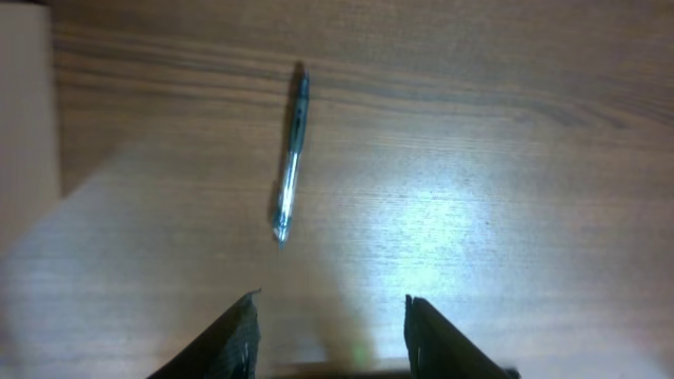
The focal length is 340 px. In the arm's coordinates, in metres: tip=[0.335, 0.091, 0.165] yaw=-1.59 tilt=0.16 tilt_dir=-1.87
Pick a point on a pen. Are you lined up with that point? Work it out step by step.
Pen: pixel (298, 124)
Spot straight below the gripper: (299, 130)
Error right in the picture ≈ 0.000 m
Error up in the picture ≈ 0.005 m
Picture right, in the arm's axes = (cos(yaw), sin(yaw)) = (cos(-1.59), sin(-1.59)) = (-0.019, -1.000)
Picture up, in the arm's axes = (-sin(yaw), cos(yaw)) = (1.000, -0.019)
Move = error right · picture right + error up · picture up = 0.000 · (-0.019, -1.000) + 0.005 · (1.000, -0.019) = (0.005, 0.000) m
Goal = tip + move = (0.335, 0.091) + (0.005, 0.000) = (0.340, 0.091) m
Distance to move = √(0.005² + 0.000²) = 0.005 m
Lined up (within 0.02 m)? 0.005 < 0.02, so yes
